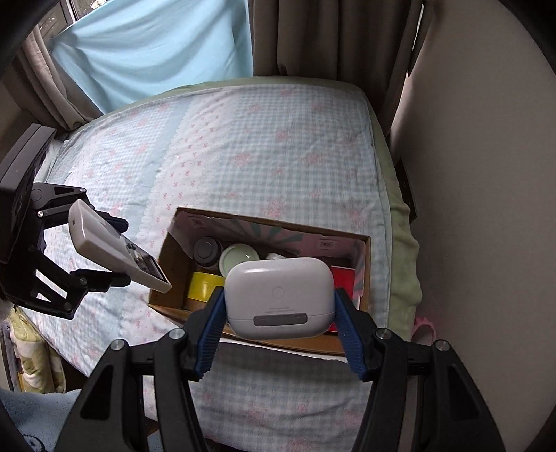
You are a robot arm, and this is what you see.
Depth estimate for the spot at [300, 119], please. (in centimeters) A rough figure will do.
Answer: 51 centimeters
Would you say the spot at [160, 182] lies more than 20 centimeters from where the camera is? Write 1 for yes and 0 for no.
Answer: 1
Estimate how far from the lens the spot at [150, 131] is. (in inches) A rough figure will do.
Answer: 22 inches
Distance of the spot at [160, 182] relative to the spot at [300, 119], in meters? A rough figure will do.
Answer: 0.41 meters
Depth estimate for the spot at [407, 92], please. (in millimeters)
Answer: 542 millimeters
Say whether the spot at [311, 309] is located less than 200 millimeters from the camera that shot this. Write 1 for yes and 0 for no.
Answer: 1
